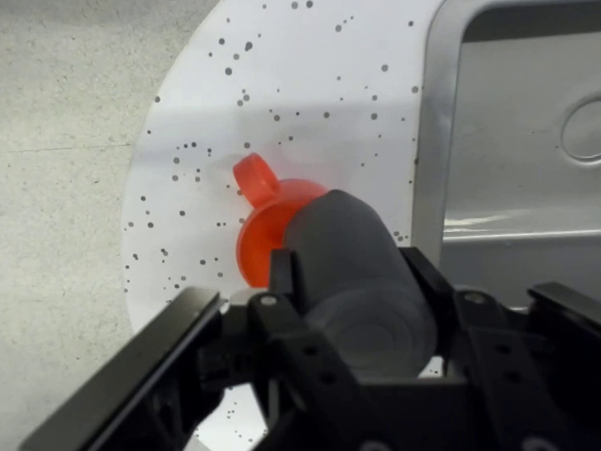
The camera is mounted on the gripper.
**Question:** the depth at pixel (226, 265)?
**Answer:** Around 10.2 inches.

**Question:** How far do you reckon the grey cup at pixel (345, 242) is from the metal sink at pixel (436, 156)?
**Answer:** approx 3.9 inches

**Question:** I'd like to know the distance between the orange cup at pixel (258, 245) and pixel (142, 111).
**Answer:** Around 26.0 inches.

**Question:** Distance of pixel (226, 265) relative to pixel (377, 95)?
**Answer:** Close to 4.8 inches.

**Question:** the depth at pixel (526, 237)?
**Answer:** About 12.7 inches from the camera.

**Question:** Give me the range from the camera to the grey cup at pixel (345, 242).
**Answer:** Approximately 6.0 inches.

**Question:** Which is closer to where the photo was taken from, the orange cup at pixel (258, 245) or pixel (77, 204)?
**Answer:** the orange cup at pixel (258, 245)

